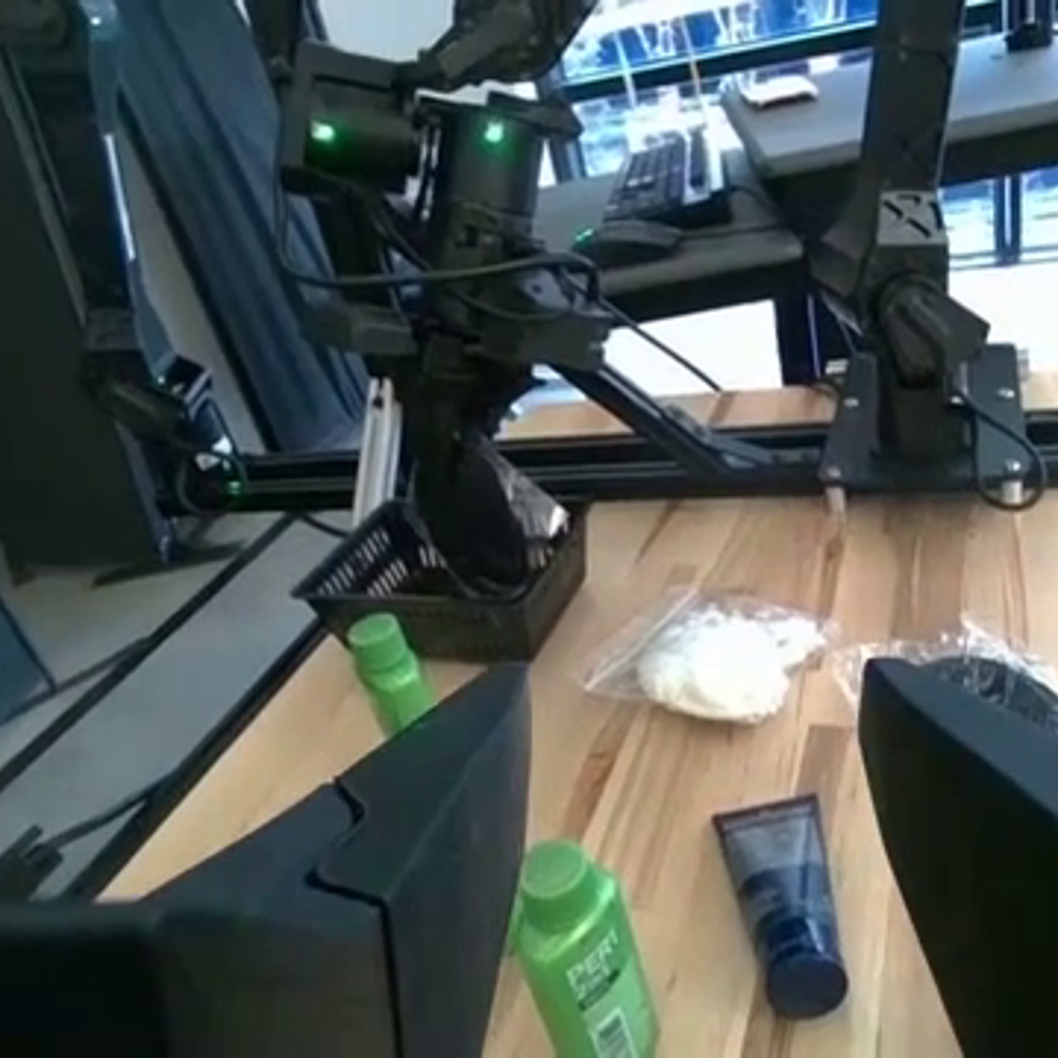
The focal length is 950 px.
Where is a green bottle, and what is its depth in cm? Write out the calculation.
Position in the image: (580, 956)
Edge pixels: (524, 969), (632, 939)
Apparent size = sqrt((632 - 524)**2 + (969 - 939)**2) = 112 px
True size ~ 3.6 cm
Distance from the camera = focal length * true size / apparent size = 950 * 3.6 / 112 = 30.5 cm
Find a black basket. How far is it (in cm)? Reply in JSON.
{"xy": [448, 621], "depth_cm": 53.1}
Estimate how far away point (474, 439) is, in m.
0.538
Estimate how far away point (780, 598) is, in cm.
54.1
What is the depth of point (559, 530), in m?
0.579
